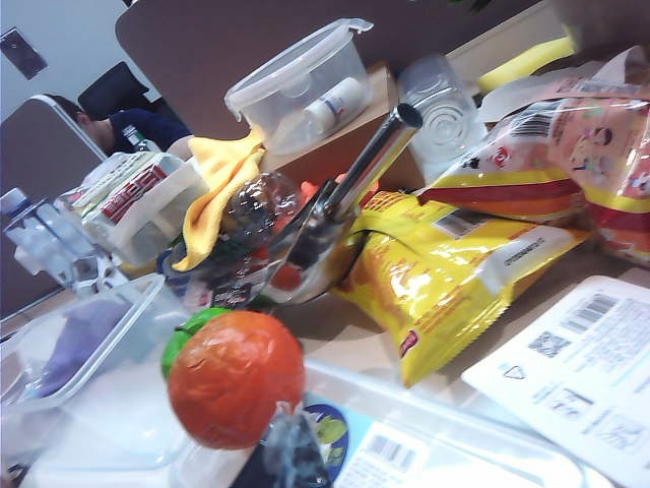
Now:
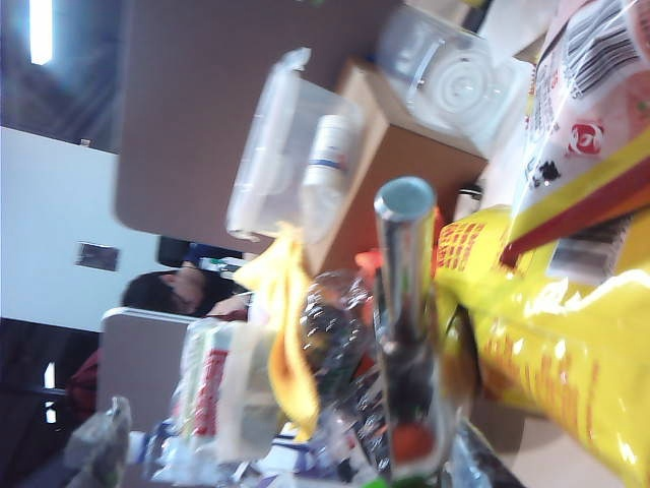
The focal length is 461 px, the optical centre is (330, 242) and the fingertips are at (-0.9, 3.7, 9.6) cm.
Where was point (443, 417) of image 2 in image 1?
[312, 277]
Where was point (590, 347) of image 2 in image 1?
[432, 260]
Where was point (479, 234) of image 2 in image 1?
[404, 199]
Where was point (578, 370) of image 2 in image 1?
[417, 268]
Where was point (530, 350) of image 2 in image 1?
[397, 254]
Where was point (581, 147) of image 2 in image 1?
[496, 160]
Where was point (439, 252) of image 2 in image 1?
[370, 201]
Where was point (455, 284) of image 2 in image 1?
[370, 217]
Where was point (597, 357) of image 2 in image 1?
[432, 265]
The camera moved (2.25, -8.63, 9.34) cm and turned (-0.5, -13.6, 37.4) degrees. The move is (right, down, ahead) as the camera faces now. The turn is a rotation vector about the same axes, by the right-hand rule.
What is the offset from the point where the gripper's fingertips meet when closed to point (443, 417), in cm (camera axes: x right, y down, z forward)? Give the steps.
Same point in image 1: (312, 277)
Lens distortion: small
Without the rotation = (312, 277) rotated by (0.5, 13.6, -37.4) degrees = (439, 243)
Shift in y = 243 - 417 = -174 px
Pixels from centre = 243 - 242 = 1 px
Depth = (focal length * move down - pixels from centre * move ahead) / shift = (461 * (-8.63) - 1 * 9.34) / (-174) = (-3978.43 - 9.34) / (-174) = -3987.77 / (-174) = 22.9 cm
Right of the camera = (x - centre x) * depth / focal length = (443 - 330) * 22.9 / 461 = 5.6 cm
Down from the camera = (y - centre y) * depth / focal length = (417 - 242) * 22.9 / 461 = 8.7 cm
Offset = (right, down, depth) - fingertips = (5.6, 8.7, 22.9) - (-0.9, 3.7, 9.6) = (6.5, 5.0, 13.3) cm
Is that point where the fingertips would close? no
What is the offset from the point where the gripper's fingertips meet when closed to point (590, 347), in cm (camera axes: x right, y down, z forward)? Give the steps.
Same point in image 1: (432, 260)
Lens distortion: small
Without the rotation = (432, 260) rotated by (0.5, 13.6, -37.4) degrees = (535, 150)
Shift in y = 150 - 347 = -197 px
Pixels from centre = 150 - 242 = -92 px
Depth = (focal length * move down - pixels from centre * move ahead) / shift = (461 * (-8.63) - (-92) * 9.34) / (-197) = (-3978.43 - (-859.28)) / (-197) = -3119.15 / (-197) = 15.8 cm
Right of the camera = (x - centre x) * depth / focal length = (590 - 330) * 15.8 / 461 = 8.9 cm
Down from the camera = (y - centre y) * depth / focal length = (347 - 242) * 15.8 / 461 = 3.6 cm
Offset = (right, down, depth) - fingertips = (8.9, 3.6, 15.8) - (-0.9, 3.7, 9.6) = (9.8, -0.1, 6.2) cm
Is that point where the fingertips would close? no
